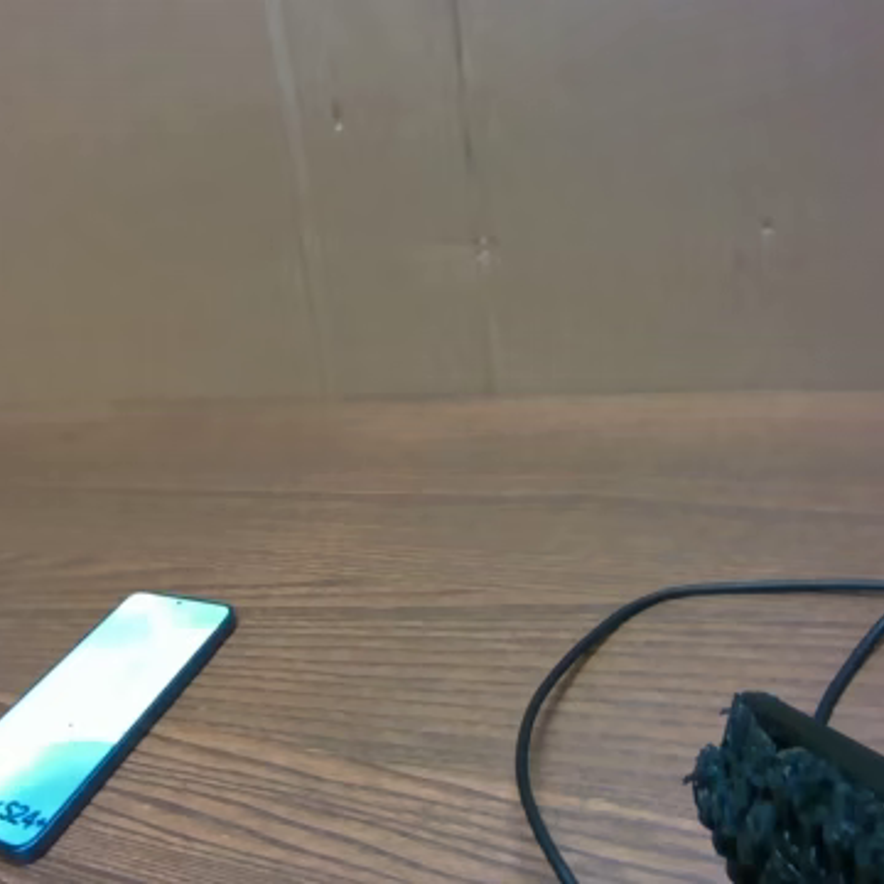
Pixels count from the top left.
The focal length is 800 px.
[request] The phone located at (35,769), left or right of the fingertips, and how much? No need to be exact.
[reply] 13 centimetres left.
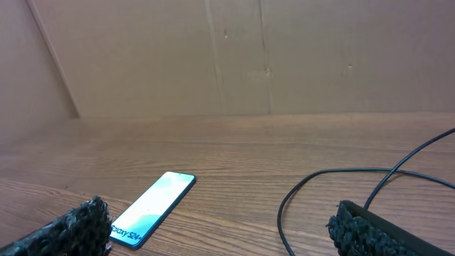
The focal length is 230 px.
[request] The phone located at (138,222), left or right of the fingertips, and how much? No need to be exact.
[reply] 13 centimetres left.
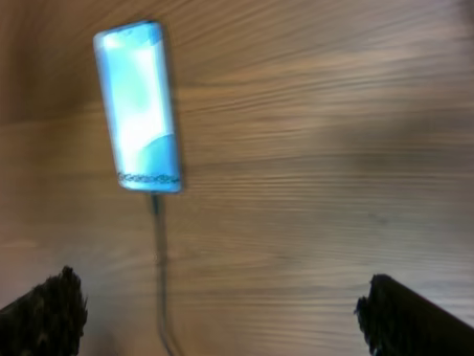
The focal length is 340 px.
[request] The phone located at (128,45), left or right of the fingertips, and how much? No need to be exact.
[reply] 10 centimetres left.
